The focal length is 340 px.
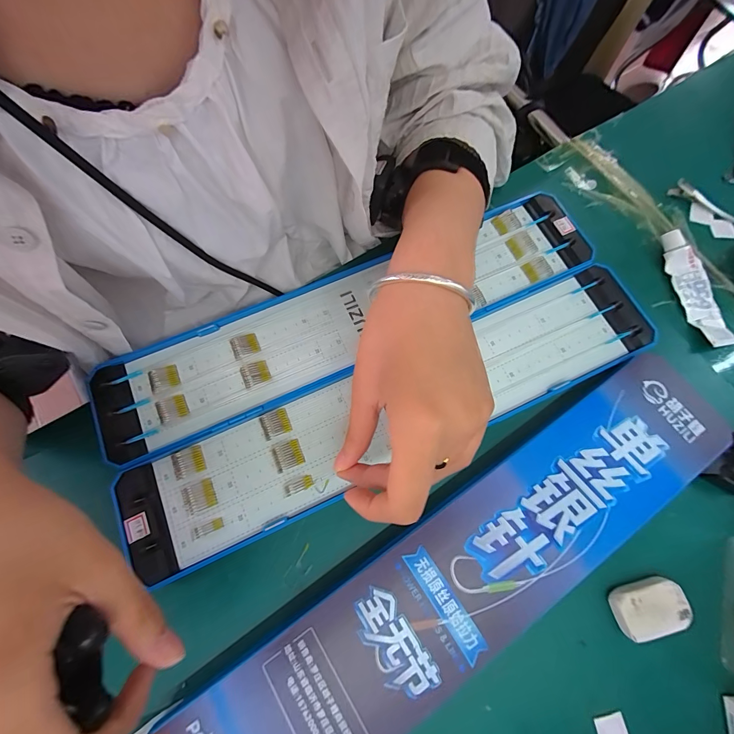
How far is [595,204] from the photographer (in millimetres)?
349

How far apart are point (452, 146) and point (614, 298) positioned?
0.19 meters

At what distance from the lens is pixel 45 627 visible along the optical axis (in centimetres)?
13.8

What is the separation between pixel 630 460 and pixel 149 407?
0.37 metres

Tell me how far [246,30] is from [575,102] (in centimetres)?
117.1

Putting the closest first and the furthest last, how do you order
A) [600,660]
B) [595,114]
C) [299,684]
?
[299,684] → [600,660] → [595,114]

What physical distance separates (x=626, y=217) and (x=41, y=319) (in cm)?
50.5

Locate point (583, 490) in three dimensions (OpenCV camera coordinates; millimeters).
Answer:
(154, 88, 244)

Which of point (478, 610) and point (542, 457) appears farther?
point (542, 457)

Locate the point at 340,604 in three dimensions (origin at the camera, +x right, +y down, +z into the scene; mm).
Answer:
(-17, 155, 222)

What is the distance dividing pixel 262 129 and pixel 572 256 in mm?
283

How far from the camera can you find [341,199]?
260 mm

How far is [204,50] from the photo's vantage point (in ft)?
0.55

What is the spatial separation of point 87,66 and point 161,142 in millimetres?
40

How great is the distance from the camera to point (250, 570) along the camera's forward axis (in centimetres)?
26.5

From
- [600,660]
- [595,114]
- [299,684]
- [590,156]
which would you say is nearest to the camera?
[299,684]

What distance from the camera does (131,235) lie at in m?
0.22

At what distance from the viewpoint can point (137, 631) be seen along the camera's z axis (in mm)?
164

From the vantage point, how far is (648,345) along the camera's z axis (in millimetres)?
290

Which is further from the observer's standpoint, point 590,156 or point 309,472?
point 590,156

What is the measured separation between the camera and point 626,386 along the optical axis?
268mm

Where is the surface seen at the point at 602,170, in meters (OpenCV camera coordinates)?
(0.246, -0.205, 0.357)

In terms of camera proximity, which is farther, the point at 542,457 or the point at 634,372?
the point at 634,372
